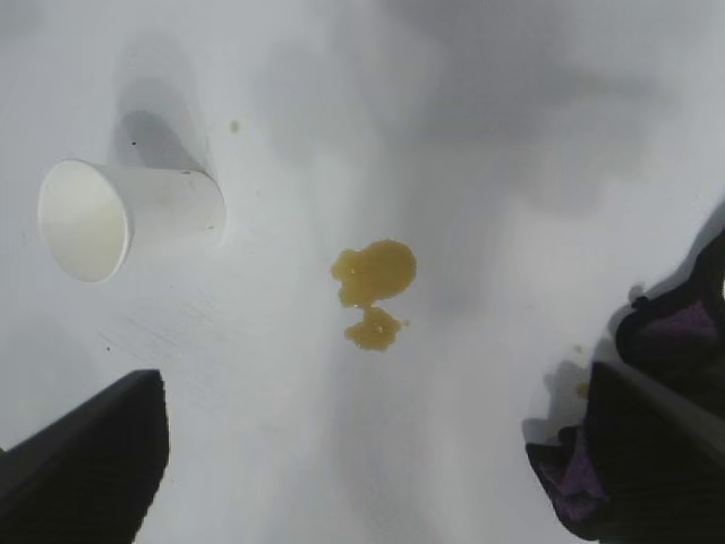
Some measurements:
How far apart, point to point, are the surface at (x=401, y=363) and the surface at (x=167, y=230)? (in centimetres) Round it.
14 cm
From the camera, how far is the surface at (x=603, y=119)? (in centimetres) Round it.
25 cm
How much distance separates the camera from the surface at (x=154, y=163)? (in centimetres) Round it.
39 cm
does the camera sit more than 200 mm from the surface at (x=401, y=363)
Yes
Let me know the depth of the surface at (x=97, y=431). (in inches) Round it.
4 in
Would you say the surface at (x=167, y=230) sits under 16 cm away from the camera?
No
